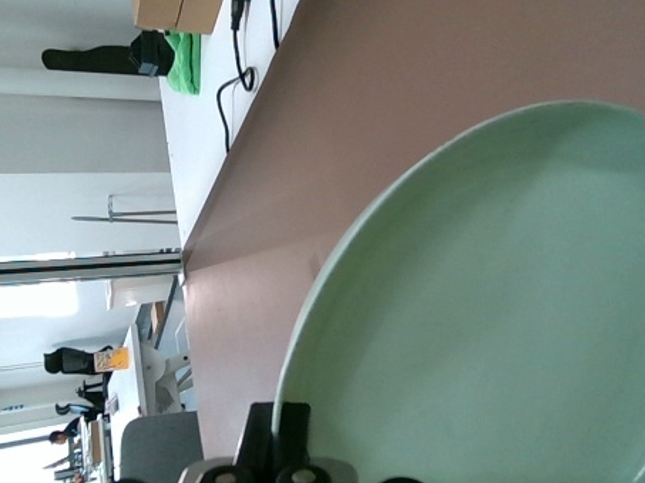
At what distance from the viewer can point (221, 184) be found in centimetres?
92.8

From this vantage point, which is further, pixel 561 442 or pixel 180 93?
pixel 180 93

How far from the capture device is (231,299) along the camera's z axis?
0.908 meters

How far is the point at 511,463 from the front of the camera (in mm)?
193

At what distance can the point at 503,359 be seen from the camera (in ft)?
0.600

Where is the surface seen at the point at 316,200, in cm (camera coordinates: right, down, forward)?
(-0.6, -4.5, 59.8)

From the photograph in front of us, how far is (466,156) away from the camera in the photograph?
149mm

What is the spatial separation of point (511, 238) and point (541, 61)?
0.194 metres

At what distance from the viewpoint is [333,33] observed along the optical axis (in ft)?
1.771

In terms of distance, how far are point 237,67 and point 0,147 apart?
186.7 centimetres

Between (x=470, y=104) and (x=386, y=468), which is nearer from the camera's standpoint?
(x=386, y=468)

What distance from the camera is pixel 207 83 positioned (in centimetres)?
100.7

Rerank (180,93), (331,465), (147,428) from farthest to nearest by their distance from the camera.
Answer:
1. (147,428)
2. (180,93)
3. (331,465)

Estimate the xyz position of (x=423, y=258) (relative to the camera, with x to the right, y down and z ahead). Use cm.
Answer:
(3.0, 0.5, 16.3)

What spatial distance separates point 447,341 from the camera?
6.95 inches

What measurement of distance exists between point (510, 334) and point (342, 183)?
0.374 metres

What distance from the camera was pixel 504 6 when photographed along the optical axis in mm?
339

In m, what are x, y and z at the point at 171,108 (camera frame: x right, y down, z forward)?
(-0.361, -0.317, 1.304)

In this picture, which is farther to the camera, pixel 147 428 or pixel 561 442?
pixel 147 428

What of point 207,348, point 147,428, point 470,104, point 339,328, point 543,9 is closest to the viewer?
point 339,328

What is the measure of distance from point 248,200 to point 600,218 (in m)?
0.665

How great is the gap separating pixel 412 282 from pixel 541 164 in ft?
0.166

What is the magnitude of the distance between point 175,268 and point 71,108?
5.296 ft
